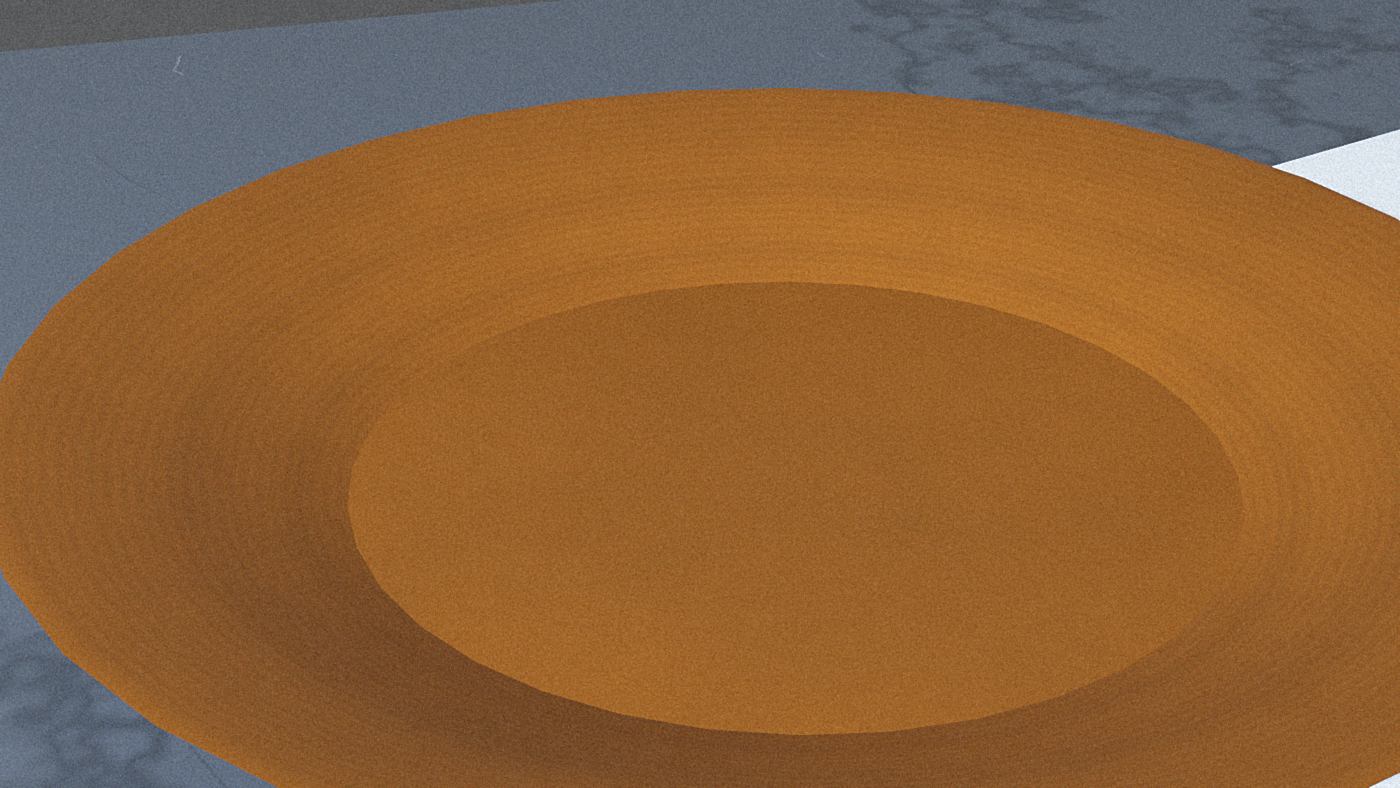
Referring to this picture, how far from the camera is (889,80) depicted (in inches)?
18.29

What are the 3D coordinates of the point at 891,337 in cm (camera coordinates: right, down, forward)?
(2.8, -0.8, 35.8)

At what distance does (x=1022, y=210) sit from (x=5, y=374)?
0.515 feet

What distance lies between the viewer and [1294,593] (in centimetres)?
29.0

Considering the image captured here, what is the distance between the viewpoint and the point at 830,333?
1.178ft

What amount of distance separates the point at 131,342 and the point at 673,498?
7.8cm

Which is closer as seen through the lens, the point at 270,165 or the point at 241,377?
the point at 241,377

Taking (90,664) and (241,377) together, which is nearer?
(90,664)

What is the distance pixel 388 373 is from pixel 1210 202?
12.8 cm

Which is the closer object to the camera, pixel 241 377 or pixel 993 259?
pixel 241 377

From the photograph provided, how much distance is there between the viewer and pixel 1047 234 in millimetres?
375

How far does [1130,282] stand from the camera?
363 mm

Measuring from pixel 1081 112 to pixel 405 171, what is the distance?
13.6 centimetres

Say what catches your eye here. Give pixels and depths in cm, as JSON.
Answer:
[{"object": "plate", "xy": [735, 457], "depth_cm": 32.6}]

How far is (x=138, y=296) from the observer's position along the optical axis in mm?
340

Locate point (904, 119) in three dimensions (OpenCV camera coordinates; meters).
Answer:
(0.034, -0.045, 0.399)

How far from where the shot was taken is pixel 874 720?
0.274m

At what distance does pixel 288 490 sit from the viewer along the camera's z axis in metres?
0.313
